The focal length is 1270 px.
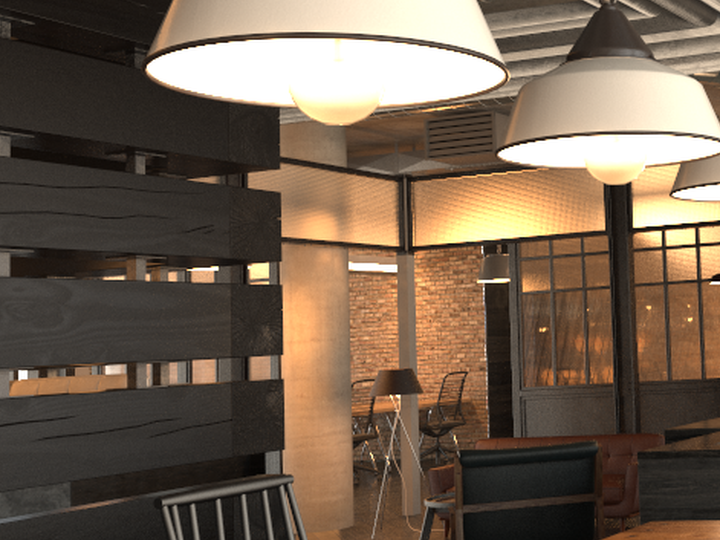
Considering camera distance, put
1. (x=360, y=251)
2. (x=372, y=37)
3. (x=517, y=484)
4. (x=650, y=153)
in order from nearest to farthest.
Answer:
(x=372, y=37)
(x=650, y=153)
(x=517, y=484)
(x=360, y=251)

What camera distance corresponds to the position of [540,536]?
6.54 metres

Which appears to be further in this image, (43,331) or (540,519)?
(540,519)

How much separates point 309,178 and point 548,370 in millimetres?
2773

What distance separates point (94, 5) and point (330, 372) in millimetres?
5640

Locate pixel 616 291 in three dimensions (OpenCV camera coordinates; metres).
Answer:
(1.88, 0.18, 9.79)

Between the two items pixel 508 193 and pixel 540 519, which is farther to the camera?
pixel 508 193

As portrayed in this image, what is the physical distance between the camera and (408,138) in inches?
443

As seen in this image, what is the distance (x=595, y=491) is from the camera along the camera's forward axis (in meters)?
6.49

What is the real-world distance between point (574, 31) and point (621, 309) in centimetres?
413

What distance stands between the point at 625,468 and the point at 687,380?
74.0 inches

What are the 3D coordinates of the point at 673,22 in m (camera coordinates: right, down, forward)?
(1.36, -1.13, 5.71)

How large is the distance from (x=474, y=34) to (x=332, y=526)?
9.21 metres

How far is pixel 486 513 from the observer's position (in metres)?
6.53

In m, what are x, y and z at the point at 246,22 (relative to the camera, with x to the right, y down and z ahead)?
(-0.10, -0.23, 1.28)

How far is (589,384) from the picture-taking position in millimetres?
11045

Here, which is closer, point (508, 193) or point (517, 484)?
point (517, 484)

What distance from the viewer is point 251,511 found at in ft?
18.0

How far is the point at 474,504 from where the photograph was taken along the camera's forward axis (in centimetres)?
653

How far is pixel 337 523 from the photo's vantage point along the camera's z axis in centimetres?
1029

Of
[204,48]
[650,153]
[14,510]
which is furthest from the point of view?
[14,510]

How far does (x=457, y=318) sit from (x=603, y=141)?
14.4m

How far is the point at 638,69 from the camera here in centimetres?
183
